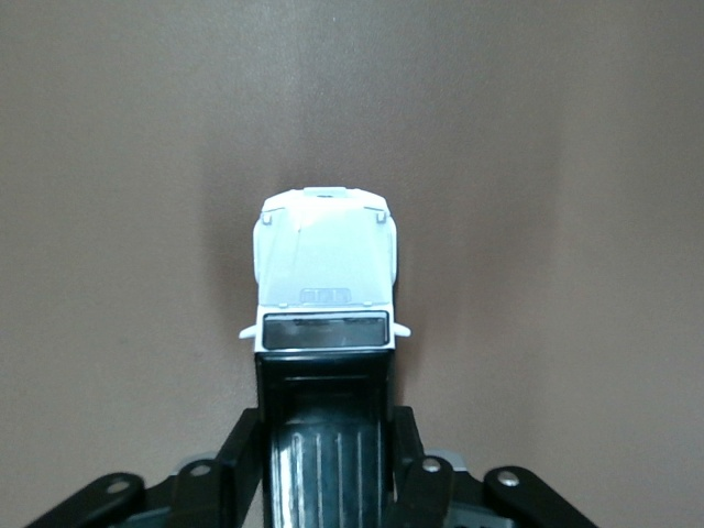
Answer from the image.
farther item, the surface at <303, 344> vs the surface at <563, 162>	the surface at <563, 162>
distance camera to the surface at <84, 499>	103 mm
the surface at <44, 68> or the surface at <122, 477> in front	the surface at <122, 477>
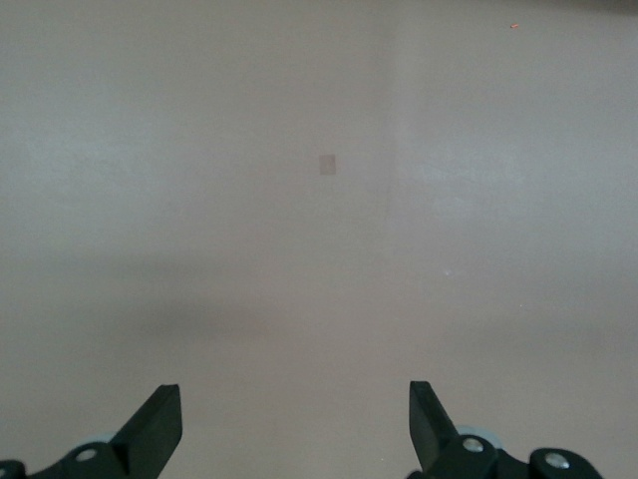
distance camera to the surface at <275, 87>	557 mm
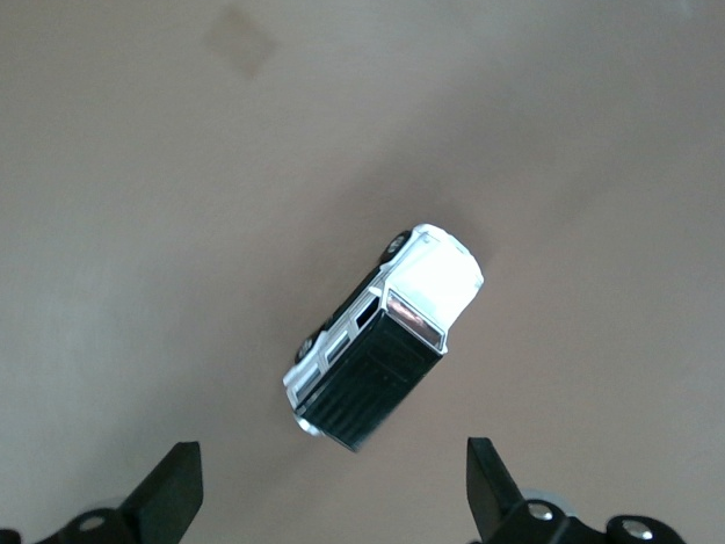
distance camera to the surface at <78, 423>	261 mm
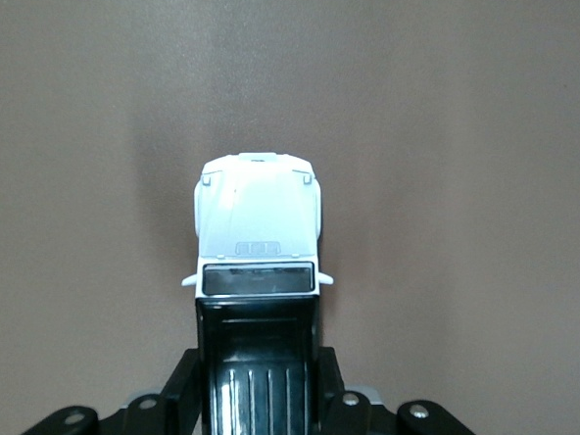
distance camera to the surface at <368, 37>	172 mm
